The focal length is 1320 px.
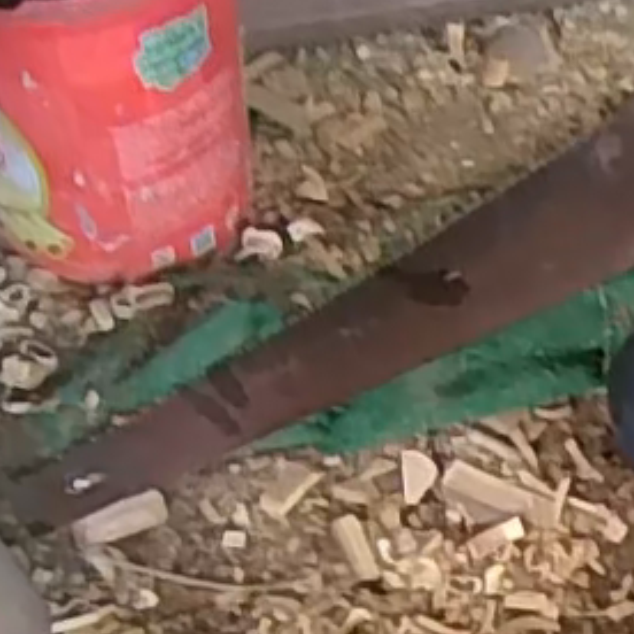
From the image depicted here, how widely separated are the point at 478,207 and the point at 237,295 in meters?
0.135

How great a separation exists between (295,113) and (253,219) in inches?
3.21

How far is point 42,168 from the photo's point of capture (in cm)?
56.4

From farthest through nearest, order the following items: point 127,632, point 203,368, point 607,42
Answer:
point 607,42
point 203,368
point 127,632

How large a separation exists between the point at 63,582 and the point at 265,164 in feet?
0.803

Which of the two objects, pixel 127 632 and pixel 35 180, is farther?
pixel 35 180

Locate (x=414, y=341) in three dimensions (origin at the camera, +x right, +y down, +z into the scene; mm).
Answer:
(42, 10, 566)

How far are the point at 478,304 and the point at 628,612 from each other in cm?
15.0

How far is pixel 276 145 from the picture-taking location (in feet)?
2.237

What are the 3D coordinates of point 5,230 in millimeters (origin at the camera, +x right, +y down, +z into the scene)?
(-141, -39, 612)

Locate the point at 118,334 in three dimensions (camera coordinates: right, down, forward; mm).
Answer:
(-86, 8, 576)

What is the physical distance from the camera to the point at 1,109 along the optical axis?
1.788 feet

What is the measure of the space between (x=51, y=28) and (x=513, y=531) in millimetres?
264

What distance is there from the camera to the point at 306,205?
2.156ft

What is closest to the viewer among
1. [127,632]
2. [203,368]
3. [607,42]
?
[127,632]

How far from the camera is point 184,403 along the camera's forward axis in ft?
1.799

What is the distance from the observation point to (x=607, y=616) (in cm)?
51.2

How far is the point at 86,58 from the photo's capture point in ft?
1.697

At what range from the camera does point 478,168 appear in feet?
2.217

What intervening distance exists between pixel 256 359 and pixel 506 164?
0.189 m

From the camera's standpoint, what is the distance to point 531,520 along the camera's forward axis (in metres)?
0.536

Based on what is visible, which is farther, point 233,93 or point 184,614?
point 233,93

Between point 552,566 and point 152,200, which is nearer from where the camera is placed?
point 552,566
